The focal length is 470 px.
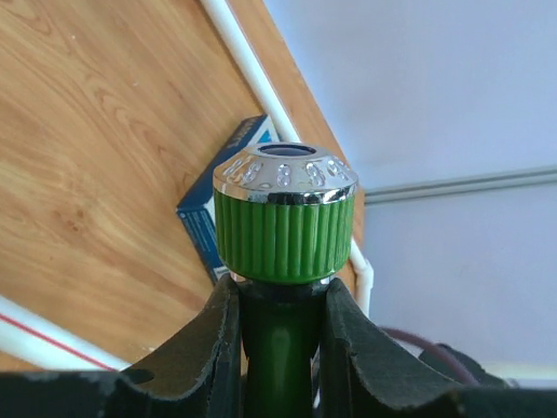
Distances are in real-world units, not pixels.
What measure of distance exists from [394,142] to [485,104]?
0.605 ft

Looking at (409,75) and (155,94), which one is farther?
(409,75)

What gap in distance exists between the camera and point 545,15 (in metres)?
0.658

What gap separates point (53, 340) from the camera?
29.4cm

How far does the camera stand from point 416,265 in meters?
0.995

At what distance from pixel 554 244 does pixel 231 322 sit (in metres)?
0.970

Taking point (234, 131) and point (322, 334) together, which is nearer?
point (322, 334)

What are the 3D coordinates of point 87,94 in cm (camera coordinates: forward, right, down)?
(34.7, -14.0, -8.4)

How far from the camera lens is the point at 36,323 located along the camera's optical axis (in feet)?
0.937

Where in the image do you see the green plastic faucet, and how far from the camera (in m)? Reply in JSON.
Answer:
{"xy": [285, 220], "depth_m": 0.109}

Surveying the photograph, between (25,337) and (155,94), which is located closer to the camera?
(25,337)

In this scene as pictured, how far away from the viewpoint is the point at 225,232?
0.385 ft

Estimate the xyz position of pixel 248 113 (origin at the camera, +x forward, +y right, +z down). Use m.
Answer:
(0.583, -0.036, -0.117)

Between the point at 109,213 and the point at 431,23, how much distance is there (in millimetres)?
562

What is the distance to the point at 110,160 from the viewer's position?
36.1 centimetres

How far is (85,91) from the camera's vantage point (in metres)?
0.346

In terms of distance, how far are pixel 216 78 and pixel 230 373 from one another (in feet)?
1.538

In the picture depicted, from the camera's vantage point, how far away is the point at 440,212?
3.386 ft
